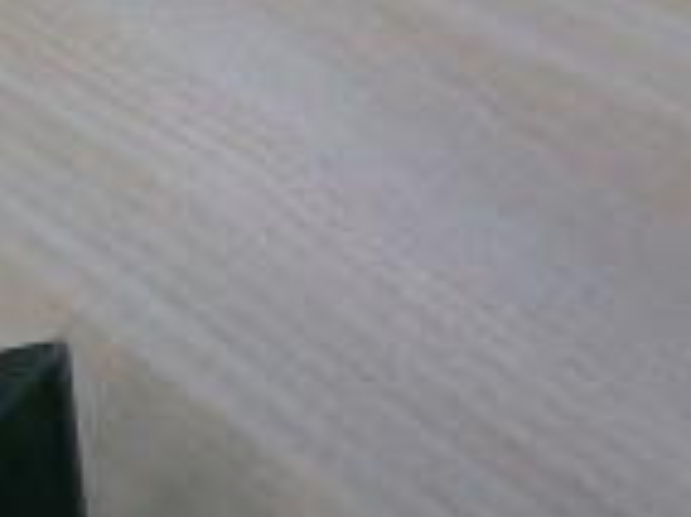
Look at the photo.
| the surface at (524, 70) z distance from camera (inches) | 4.9 |
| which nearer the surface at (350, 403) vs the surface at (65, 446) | surface at (65, 446) |
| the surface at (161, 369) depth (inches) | 4.4 |
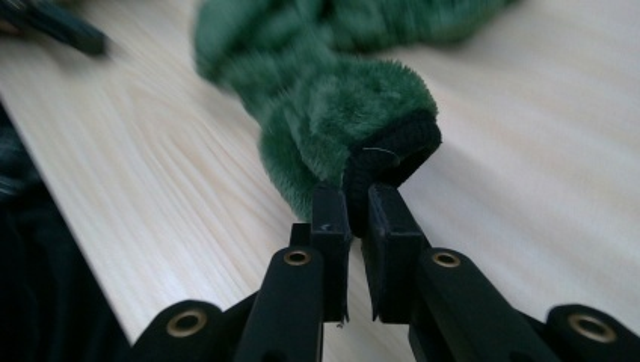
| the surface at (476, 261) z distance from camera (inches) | 5.3 |
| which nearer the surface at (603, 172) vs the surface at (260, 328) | surface at (260, 328) |
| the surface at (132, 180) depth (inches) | 7.1 |
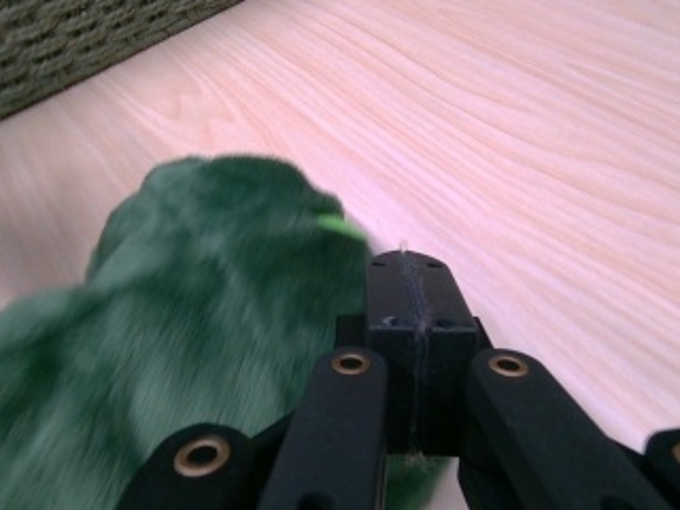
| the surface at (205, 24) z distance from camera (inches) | 13.3 |
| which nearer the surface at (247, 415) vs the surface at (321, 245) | surface at (247, 415) |
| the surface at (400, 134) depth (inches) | 9.8 |
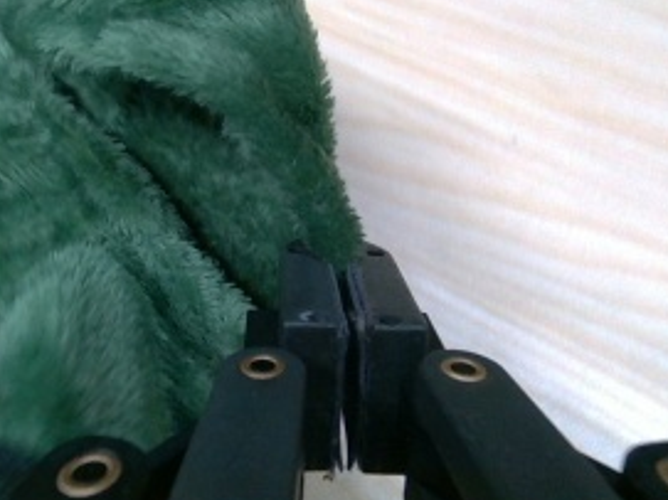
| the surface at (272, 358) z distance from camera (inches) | 2.7 |
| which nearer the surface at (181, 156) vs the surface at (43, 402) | surface at (43, 402) |
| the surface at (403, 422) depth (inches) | 3.0 |
